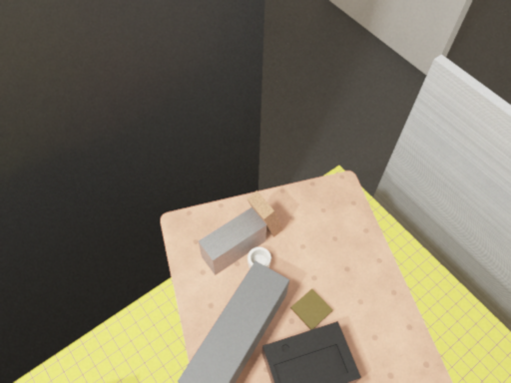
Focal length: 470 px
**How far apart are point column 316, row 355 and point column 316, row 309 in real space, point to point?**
9 cm

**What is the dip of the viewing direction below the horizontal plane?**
58 deg

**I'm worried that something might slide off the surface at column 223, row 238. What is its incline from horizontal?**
0 deg

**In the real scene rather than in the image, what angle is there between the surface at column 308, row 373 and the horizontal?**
0 deg

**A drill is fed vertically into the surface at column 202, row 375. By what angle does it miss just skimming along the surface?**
90 deg

